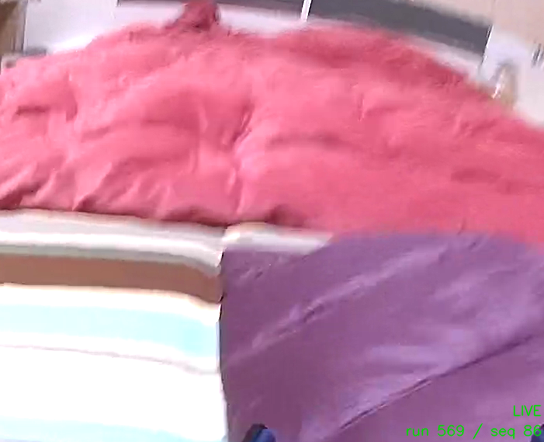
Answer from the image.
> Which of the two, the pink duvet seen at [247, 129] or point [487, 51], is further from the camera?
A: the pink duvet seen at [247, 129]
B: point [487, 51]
B
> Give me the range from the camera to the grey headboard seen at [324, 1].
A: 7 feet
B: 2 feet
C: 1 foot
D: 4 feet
A
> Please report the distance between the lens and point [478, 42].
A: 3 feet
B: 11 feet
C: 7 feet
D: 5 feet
C
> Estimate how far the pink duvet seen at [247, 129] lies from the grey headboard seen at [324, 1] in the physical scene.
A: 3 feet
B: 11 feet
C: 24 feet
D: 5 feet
D
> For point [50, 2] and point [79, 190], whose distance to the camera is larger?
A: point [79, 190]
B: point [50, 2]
B
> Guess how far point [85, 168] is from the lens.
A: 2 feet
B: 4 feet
A
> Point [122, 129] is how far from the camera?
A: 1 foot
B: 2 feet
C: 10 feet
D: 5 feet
B
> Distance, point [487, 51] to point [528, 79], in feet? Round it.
1 foot
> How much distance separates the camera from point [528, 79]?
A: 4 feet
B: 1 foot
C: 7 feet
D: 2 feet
C
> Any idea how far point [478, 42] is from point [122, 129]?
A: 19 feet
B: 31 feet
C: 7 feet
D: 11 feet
C
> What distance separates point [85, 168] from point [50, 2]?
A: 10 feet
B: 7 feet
B
